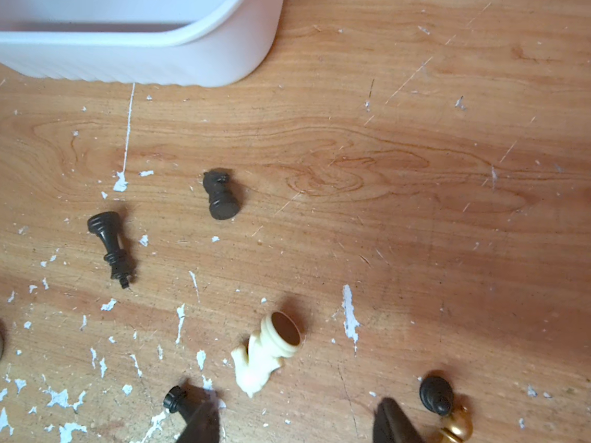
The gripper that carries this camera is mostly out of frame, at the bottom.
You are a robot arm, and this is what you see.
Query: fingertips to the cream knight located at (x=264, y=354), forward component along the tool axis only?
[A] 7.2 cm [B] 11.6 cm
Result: A
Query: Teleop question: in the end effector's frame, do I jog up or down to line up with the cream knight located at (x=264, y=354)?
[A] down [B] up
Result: A
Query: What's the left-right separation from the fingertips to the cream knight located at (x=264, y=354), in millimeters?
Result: 19 mm left
